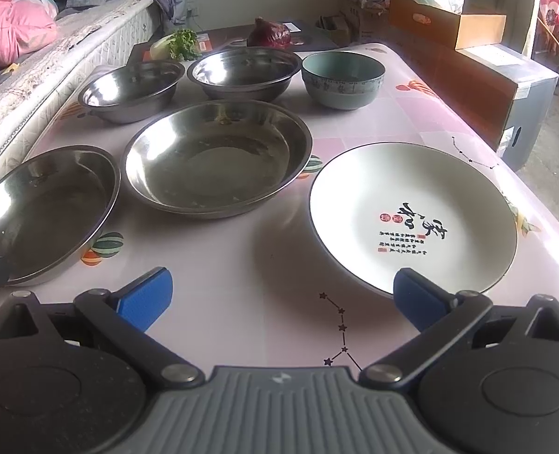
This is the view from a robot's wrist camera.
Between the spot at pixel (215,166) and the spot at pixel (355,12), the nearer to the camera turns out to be the spot at pixel (215,166).
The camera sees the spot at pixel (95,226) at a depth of 26.1 cm.
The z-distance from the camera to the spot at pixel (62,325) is 7.6 cm.
